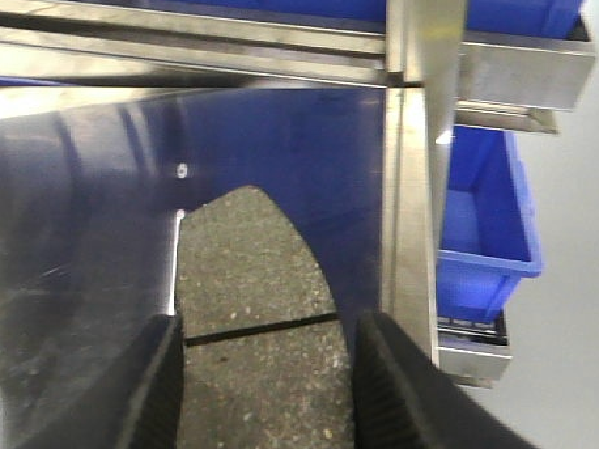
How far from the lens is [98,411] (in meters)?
0.085

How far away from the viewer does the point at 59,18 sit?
0.627 meters

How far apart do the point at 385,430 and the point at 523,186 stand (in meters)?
1.117

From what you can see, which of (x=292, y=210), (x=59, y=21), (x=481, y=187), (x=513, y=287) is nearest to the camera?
(x=292, y=210)

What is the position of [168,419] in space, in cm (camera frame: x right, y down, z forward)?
(-2.1, 3.1, 10.4)

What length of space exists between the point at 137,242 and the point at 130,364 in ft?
1.289

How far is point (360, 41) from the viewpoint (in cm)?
61.9

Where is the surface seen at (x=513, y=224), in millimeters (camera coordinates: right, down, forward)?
(363, -1, 1124)

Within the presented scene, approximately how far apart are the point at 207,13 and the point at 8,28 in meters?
0.201

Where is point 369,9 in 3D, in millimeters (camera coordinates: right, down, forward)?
(69, -212, 634)

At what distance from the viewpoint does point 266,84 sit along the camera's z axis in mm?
624

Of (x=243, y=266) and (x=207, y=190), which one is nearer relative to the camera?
(x=243, y=266)

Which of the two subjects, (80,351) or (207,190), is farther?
(207,190)

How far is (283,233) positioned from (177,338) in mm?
48

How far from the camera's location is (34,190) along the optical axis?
0.527 m

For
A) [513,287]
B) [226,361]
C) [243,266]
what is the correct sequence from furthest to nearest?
1. [513,287]
2. [243,266]
3. [226,361]

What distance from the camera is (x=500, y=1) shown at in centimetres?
61.5

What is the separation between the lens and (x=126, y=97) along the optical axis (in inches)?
24.05

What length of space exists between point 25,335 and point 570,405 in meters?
1.088

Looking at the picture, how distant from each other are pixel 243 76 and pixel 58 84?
0.628ft

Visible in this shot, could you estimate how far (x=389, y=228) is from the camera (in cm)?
47.8

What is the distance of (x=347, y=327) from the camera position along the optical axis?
16.09 inches

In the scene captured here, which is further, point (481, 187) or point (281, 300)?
point (481, 187)
